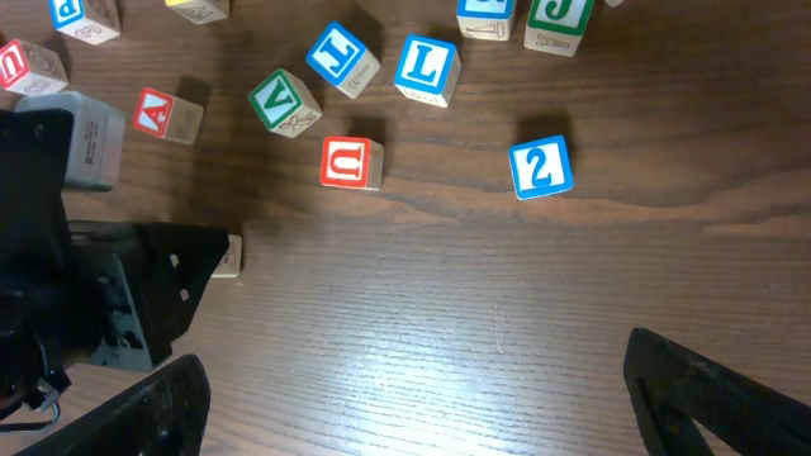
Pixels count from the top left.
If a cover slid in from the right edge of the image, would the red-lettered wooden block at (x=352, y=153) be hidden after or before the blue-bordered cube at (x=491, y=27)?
after
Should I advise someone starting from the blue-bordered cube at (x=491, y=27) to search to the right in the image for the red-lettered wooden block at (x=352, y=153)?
no
